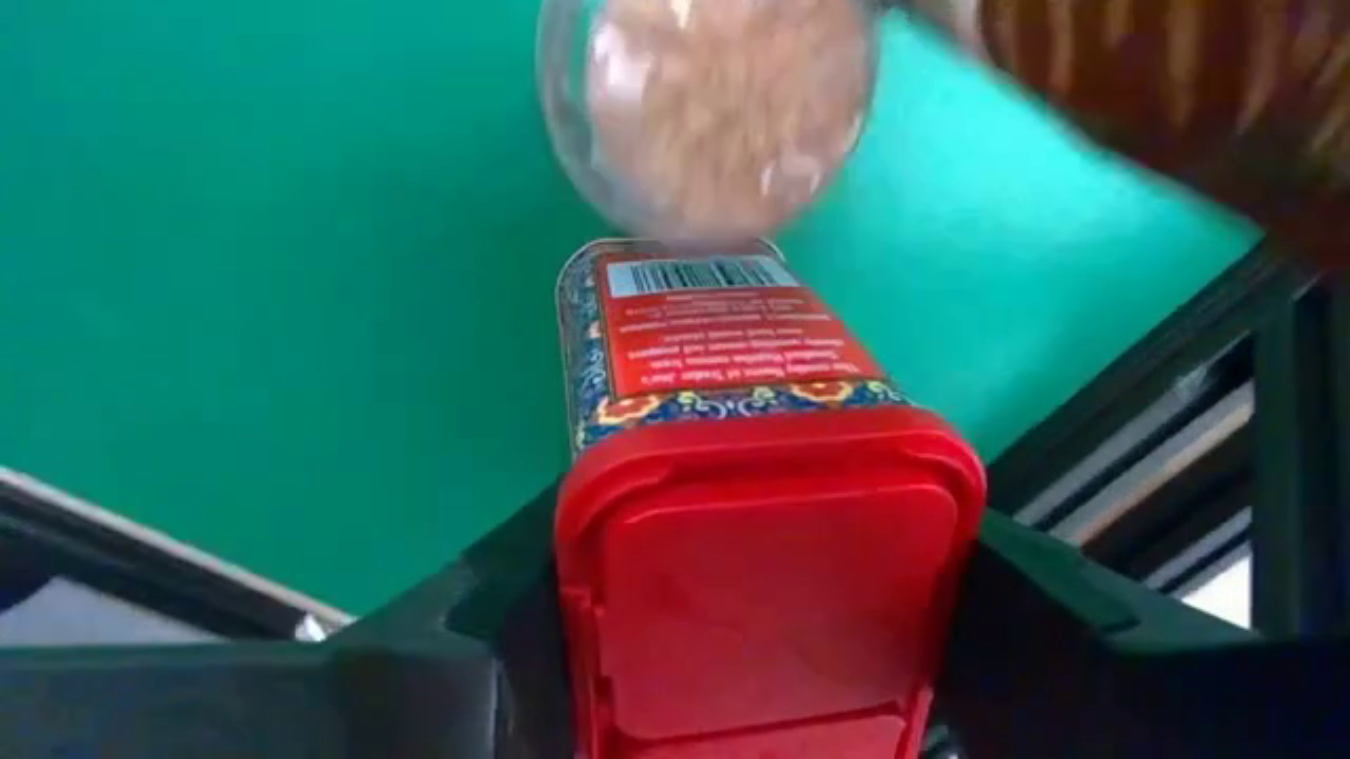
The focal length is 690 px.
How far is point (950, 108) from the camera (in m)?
0.139
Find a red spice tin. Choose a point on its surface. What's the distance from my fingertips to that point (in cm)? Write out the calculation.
Where the fingertips would meet: at (751, 501), depth ~ 10.9 cm
Red spice tin: at (770, 504), depth ~ 6.6 cm
Forward = object depth - fingertip depth = 6.6 - 10.9 = -4.3 cm
Right of the fingertips ~ -0.2 cm
Down from the fingertips ~ -0.7 cm
Total distance = sqrt(forward**2 + right**2 + down**2) = sqrt((-4.3)**2 + (-0.2)**2 + (-0.7)**2) = 4.4 cm
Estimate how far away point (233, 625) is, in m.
0.170
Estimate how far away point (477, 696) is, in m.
0.057
